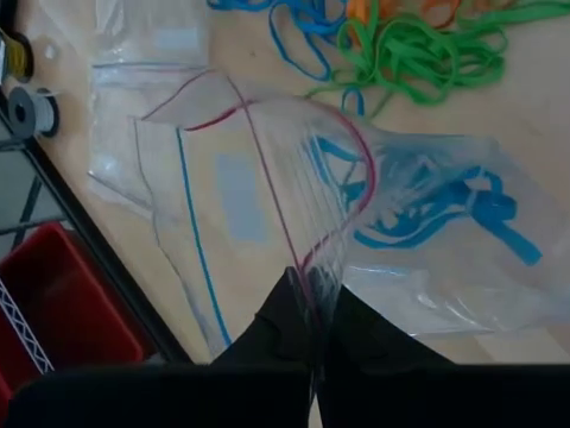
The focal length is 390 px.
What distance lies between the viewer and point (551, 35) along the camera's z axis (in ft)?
0.760

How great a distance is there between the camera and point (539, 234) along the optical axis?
0.839ft

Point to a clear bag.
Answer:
(393, 226)

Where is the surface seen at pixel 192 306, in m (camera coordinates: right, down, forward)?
(-0.110, 0.109, 0.453)

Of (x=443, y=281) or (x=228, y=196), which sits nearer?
(x=443, y=281)

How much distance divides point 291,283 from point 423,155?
0.722ft

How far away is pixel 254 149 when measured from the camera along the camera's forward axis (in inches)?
14.22

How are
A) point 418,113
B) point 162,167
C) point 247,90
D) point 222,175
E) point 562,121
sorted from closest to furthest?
point 562,121 → point 418,113 → point 247,90 → point 222,175 → point 162,167

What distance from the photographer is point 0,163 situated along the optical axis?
7.167 feet

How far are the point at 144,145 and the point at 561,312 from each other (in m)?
0.417

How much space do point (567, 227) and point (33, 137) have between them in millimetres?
644

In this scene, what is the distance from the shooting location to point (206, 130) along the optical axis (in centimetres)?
38.7

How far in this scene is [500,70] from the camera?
0.802 ft

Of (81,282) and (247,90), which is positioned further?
(81,282)

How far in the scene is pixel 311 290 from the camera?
0.294 ft

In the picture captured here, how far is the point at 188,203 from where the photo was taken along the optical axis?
1.386 feet

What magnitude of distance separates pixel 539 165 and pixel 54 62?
1.833 ft

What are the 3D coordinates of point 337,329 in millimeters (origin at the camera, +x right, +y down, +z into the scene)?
(10, 22, 72)
